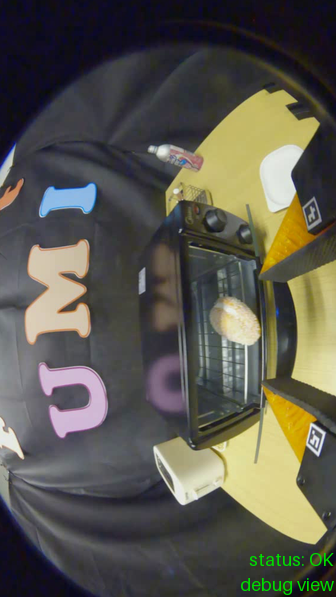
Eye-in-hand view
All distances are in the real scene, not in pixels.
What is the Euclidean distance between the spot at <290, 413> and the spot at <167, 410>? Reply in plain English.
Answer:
Close to 0.230 m.
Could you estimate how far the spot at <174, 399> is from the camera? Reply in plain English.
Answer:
Around 0.235 m.
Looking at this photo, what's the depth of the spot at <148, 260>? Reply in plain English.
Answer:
Approximately 0.362 m.
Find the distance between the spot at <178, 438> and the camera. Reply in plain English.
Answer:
Maybe 0.509 m.
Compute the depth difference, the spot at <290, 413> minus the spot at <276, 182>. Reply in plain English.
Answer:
Roughly -0.186 m.
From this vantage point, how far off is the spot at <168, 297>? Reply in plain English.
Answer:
About 0.259 m from the camera.
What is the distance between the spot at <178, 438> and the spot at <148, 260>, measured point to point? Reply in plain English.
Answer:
Best guess: 0.541 m.
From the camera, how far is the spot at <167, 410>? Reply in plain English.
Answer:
Roughly 0.261 m.
